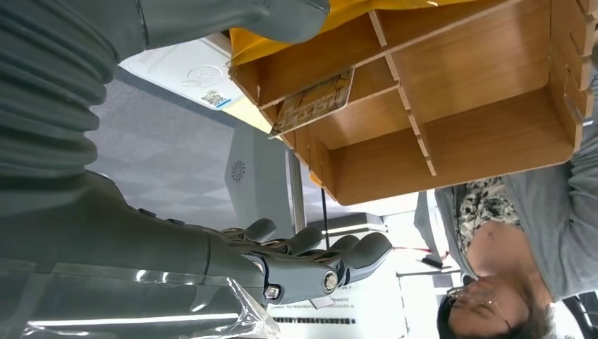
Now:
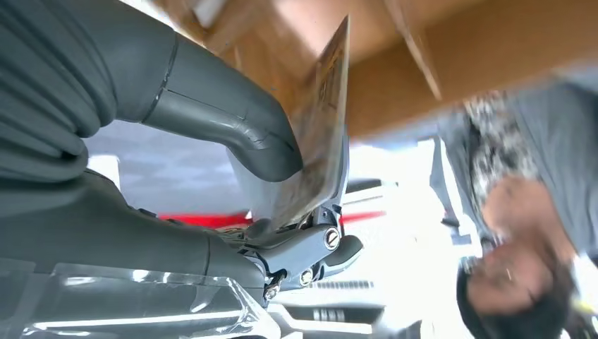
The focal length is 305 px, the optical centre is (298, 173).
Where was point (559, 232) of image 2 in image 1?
[536, 276]
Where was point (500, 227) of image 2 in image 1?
[484, 268]
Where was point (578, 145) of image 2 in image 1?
[551, 198]
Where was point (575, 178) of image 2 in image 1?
[549, 227]
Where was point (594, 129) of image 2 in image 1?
[563, 185]
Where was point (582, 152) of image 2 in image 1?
[555, 205]
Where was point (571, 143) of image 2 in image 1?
[545, 196]
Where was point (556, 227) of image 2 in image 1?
[534, 270]
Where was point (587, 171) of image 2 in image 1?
[559, 221]
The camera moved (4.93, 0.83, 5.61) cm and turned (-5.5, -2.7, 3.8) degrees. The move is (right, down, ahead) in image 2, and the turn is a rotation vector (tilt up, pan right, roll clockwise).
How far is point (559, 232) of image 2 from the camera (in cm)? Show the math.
Match in image 1: (536, 276)
Lens distortion: small
Corrected for the turn = (536, 276) rotated by (5.5, 2.7, -3.8) degrees = (559, 231)
Shift in y = 231 - 232 = -1 px, too small to triangulate
Depth by eye ≈ 63.4 cm
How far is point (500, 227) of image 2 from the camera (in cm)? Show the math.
Match in image 1: (484, 268)
Lens distortion: small
Corrected for the turn = (484, 268) rotated by (5.5, 2.7, -3.8) degrees = (505, 226)
Shift in x = 505 - 500 = 5 px, too small to triangulate
Depth by eye ≈ 73.2 cm
